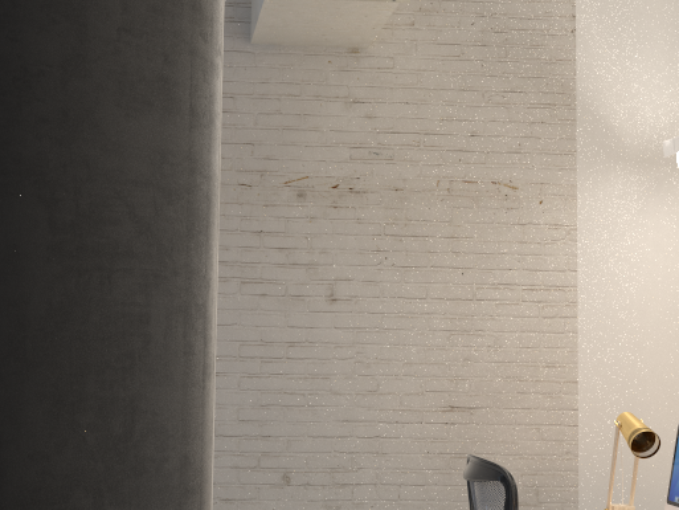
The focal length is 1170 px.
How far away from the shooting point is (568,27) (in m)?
6.09

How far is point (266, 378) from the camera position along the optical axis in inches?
225

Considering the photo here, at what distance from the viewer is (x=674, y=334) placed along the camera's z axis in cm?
604

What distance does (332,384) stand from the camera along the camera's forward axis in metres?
5.75

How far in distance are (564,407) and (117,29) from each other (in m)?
4.97

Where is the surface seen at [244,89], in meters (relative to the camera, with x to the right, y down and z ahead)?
(-0.47, -0.82, 5.80)

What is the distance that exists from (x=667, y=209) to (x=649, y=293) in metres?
0.44

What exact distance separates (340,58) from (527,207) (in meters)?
1.20

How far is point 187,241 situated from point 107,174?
0.44 feet

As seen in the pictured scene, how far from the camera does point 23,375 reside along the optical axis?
1.17 metres

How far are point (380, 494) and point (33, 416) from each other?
4.71 meters

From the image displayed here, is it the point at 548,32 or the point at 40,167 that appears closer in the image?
the point at 40,167

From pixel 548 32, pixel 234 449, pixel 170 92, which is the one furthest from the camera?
pixel 548 32

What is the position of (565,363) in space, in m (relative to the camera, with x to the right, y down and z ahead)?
(1.12, 0.54, 5.94)

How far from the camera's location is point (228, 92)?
5.79 m

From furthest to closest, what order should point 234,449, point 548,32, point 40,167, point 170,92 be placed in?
point 548,32
point 234,449
point 170,92
point 40,167

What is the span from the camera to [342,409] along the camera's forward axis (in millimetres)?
5748

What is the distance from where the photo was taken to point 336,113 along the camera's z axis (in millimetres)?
5864

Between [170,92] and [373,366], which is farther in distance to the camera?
[373,366]

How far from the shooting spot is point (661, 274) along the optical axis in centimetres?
606

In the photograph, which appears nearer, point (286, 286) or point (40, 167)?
point (40, 167)

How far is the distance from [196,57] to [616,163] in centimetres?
498

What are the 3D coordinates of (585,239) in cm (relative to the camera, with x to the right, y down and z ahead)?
(123, -8, 601)
